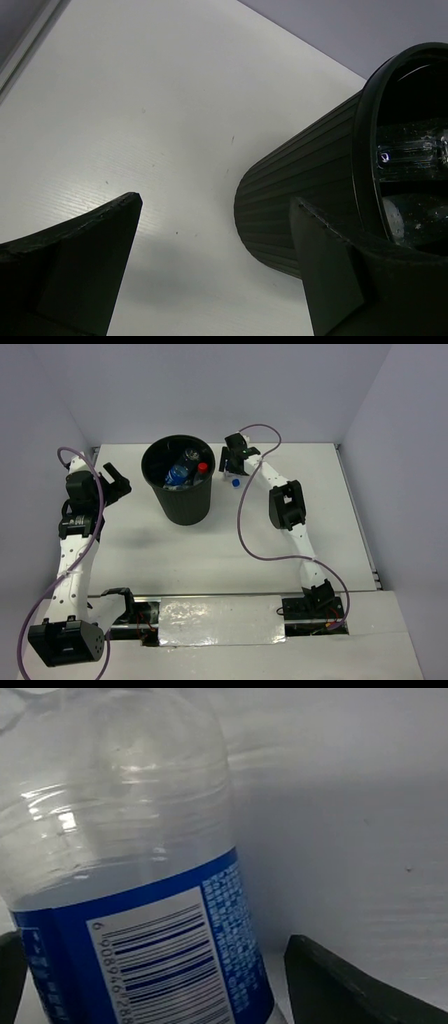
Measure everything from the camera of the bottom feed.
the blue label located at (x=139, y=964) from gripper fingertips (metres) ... 0.042
